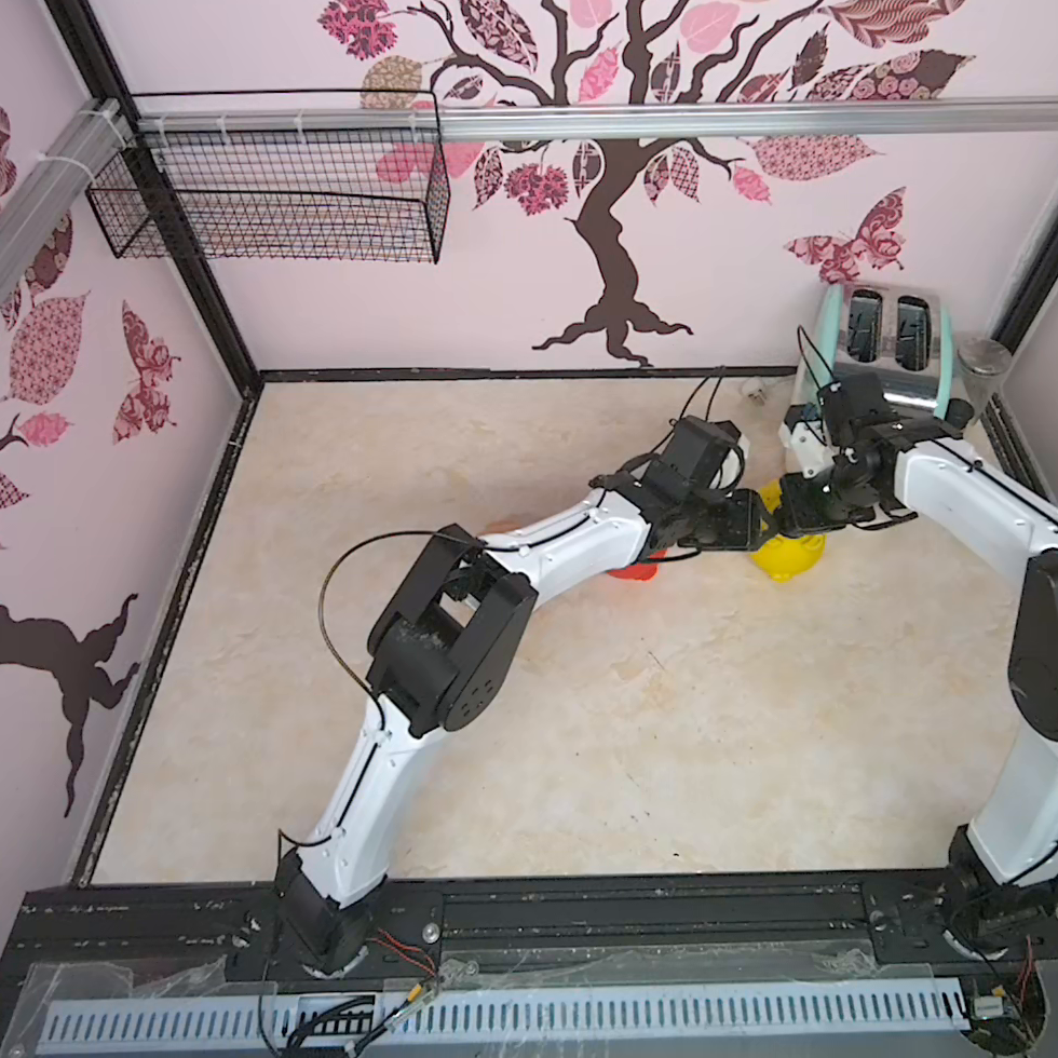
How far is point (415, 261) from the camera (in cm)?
89.5
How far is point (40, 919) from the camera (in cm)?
76.7
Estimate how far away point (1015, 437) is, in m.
1.217
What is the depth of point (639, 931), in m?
0.761
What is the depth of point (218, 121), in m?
0.916
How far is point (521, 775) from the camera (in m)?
0.852
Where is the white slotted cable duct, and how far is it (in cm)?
(880, 1009), 71.4 cm
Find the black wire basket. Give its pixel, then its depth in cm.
(151, 194), 99.2 cm
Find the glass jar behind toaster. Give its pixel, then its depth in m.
(978, 366), 1.044 m
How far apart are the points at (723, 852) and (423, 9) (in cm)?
95.5
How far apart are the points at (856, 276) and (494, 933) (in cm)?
96.6
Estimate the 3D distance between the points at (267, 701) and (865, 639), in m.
0.714
